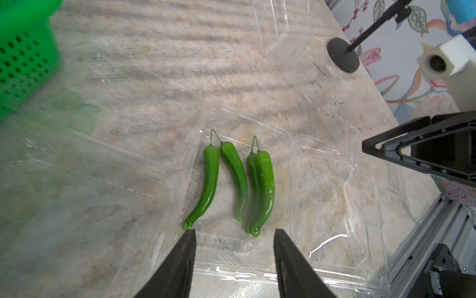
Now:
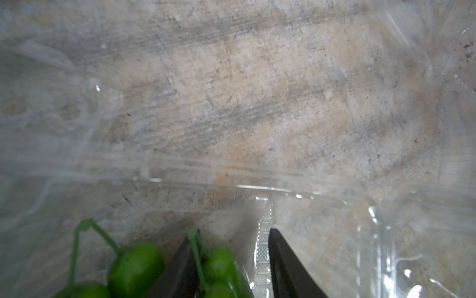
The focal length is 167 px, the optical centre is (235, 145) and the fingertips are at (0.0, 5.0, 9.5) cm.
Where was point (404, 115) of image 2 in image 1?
[314, 128]
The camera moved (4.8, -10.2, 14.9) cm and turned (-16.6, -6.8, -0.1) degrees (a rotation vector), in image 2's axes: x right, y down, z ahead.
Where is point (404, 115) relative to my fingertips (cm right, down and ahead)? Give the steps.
In image 1: (314, 128)
Lens distortion: small
Corrected for the turn = (314, 128) rotated by (16.6, 6.8, 0.1) degrees = (348, 73)
Shift in x = 348 - 404 = -56 px
Pixels from centre = 348 - 235 = 113 px
Depth = (focal length * move right - pixels from centre * move ahead) / shift = (167 * 4.8 - 113 * 14.9) / (-56) = (801.6 - 1683.7) / (-56) = -882.1 / (-56) = 15.8 cm
Right of the camera ≈ 16.0 cm
Down from the camera ≈ -2.6 cm
Offset = (right, down, depth) - fingertips = (16.0, -2.6, 15.8) - (0.0, 5.0, 9.5) = (16.0, -7.6, 6.3) cm
Between the fingers? no
